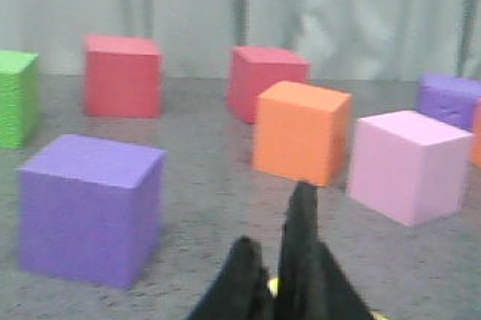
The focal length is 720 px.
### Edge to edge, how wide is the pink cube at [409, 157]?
8.4 centimetres

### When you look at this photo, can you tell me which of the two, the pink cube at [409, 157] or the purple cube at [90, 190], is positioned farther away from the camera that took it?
the pink cube

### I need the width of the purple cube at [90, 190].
8.0 centimetres

